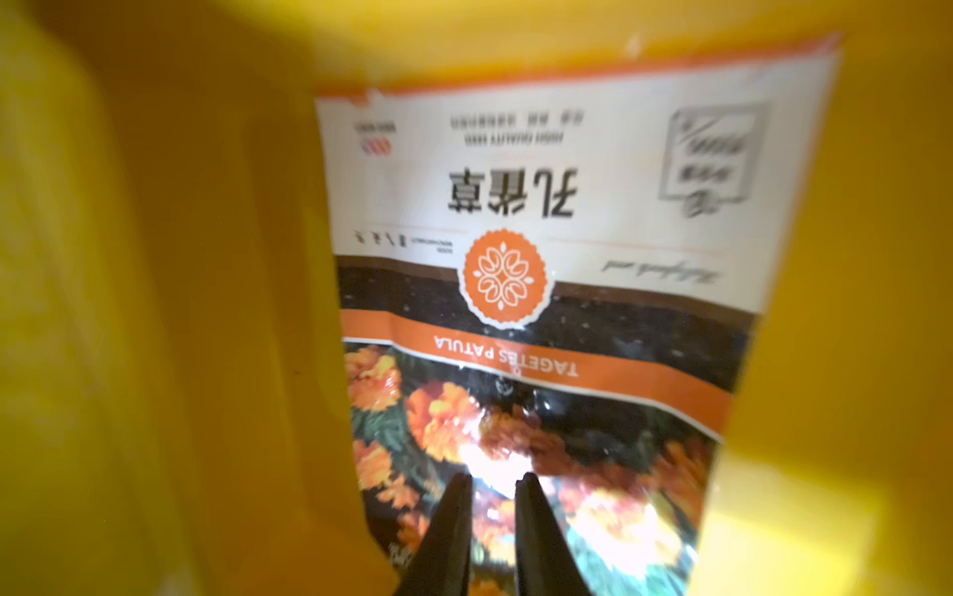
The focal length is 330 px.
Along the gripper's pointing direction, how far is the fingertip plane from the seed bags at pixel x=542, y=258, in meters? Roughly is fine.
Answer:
0.02 m
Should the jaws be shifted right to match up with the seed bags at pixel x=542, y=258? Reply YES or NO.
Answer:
YES
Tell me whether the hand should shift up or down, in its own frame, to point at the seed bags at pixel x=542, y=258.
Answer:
up
